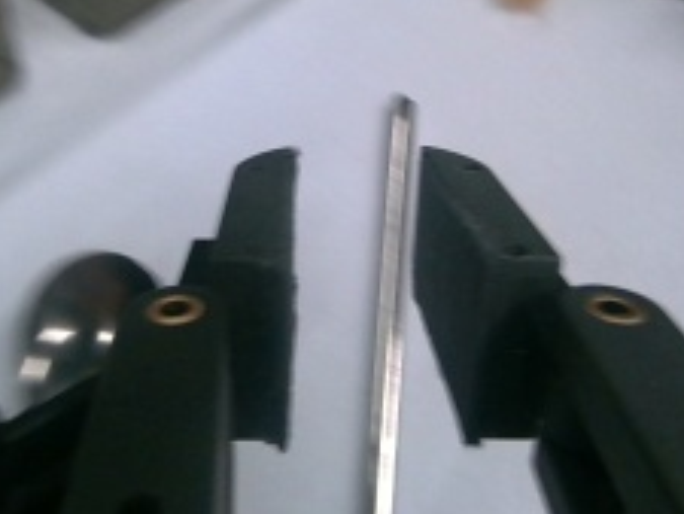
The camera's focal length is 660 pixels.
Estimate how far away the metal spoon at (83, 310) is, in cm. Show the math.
Actual size ≈ 3.5 cm
Edges: (31, 388), (120, 257)
Apparent size = sqrt((120 - 31)^2 + (388 - 257)^2) = 158 px
Depth = focal length * actual size / apparent size = 660 * 3.5 / 158 = 14.6 cm
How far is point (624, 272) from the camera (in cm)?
20.4
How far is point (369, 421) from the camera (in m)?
0.17
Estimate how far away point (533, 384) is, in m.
0.08
